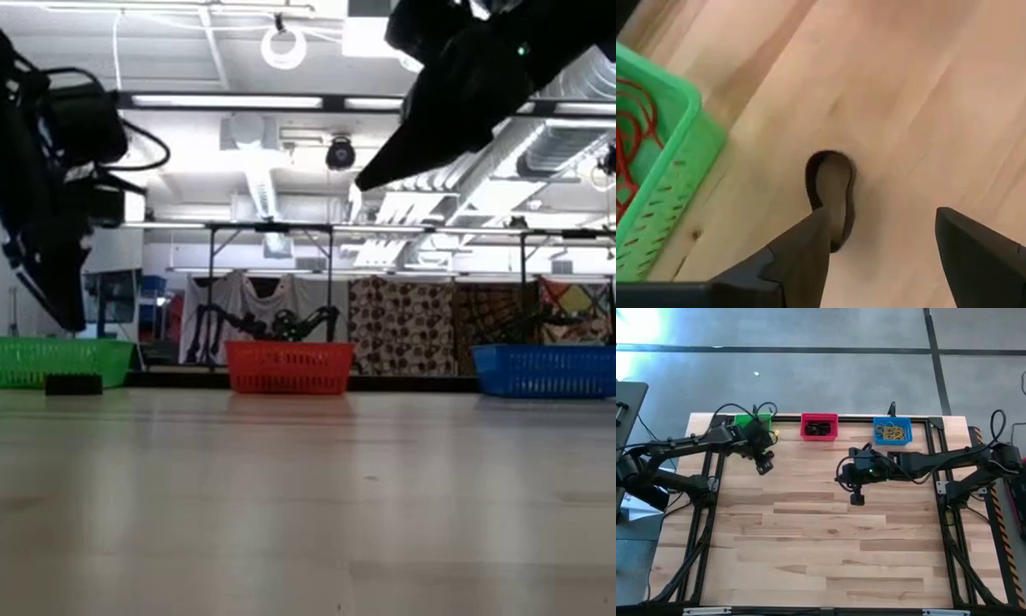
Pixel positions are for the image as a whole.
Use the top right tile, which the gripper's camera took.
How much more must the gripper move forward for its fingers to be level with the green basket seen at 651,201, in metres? 0.025 m
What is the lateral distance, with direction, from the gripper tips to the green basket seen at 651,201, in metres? 0.104 m to the left
